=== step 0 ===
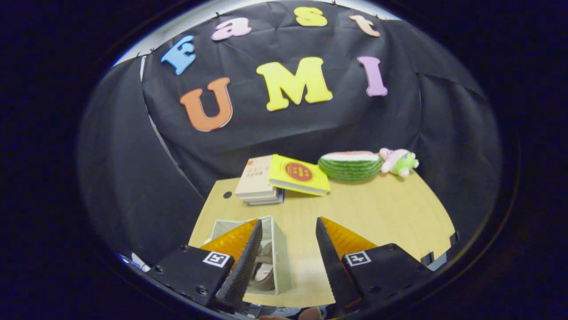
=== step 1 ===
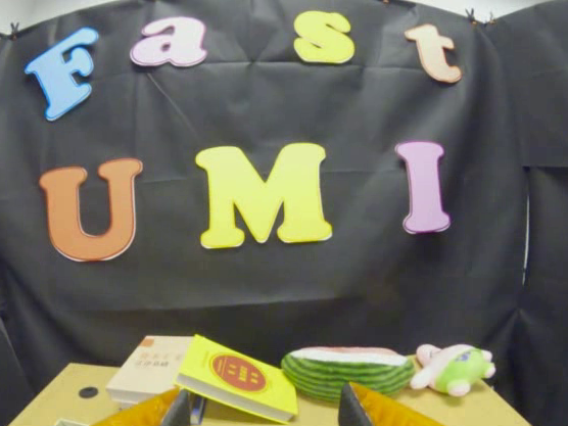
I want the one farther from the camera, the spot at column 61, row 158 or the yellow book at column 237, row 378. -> the spot at column 61, row 158
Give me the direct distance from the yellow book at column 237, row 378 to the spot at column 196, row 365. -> about 92mm
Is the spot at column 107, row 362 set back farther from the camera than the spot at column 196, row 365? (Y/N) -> Y
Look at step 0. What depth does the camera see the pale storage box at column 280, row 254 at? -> about 312mm
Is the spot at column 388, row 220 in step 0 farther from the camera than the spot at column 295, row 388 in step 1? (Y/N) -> N
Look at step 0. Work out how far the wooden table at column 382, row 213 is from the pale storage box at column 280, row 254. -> about 382mm
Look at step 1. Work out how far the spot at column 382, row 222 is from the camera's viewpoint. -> about 876mm
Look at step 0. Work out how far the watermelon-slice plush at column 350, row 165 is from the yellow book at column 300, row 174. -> about 207mm
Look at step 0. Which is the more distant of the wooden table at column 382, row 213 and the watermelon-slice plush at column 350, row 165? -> the watermelon-slice plush
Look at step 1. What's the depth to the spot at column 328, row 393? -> about 595mm
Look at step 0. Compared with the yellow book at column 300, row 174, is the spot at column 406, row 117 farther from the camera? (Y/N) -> Y
